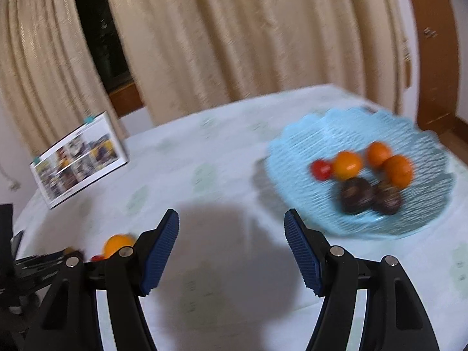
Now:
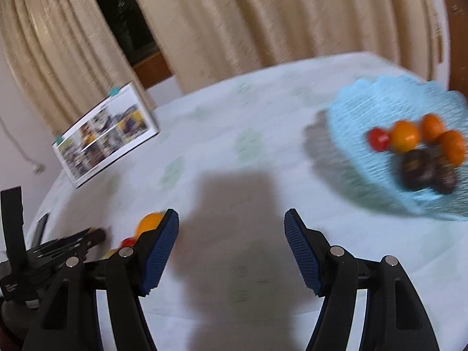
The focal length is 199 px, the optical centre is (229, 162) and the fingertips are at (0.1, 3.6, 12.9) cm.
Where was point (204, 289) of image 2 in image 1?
[160, 301]
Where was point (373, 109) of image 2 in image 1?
[320, 141]
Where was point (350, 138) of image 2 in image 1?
[293, 170]
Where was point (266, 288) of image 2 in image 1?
[211, 299]
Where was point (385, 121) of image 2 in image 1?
[331, 152]
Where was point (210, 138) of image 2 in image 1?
[172, 170]
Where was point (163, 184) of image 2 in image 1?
[129, 210]
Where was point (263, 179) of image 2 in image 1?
[214, 207]
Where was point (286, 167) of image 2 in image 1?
[235, 197]
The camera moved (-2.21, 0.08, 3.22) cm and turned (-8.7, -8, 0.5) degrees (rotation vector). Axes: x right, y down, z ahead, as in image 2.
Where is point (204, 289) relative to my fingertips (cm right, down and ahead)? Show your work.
Same point in image 1: (160, 301)
Lens distortion: too large to triangulate
Estimated depth ≈ 14.7 cm
Right of the camera ≈ -2.2 cm
Down from the camera ≈ 11.2 cm
From the fingertips = (right, down, depth) - fingertips = (-2.2, 11.2, 14.7) - (0.1, 3.6, 12.9) = (-2.3, 7.6, 1.8) cm
Is that point where the fingertips would close? no
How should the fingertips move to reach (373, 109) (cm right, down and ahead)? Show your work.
Same point in image 1: (320, 141)
Lens distortion: too large to triangulate
Estimated depth ≈ 19.5 cm
Right of the camera ≈ 18.2 cm
Down from the camera ≈ -6.8 cm
From the fingertips = (right, down, depth) - fingertips = (18.2, -6.8, 19.5) - (0.1, 3.6, 12.9) = (18.1, -10.4, 6.6) cm
Is that point where the fingertips would close? no
